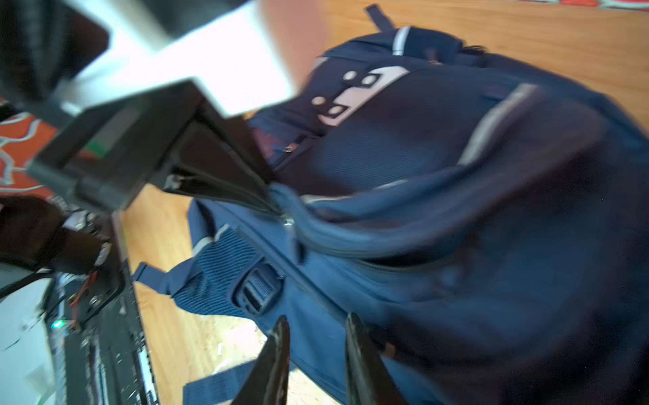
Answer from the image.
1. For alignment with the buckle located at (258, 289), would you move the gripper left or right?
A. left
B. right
A. left
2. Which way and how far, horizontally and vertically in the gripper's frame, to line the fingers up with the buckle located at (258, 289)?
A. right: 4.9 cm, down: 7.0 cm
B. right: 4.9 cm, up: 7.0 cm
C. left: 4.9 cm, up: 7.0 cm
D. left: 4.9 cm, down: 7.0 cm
D. left: 4.9 cm, down: 7.0 cm
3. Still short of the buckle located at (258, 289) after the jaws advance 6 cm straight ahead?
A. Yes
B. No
A. Yes
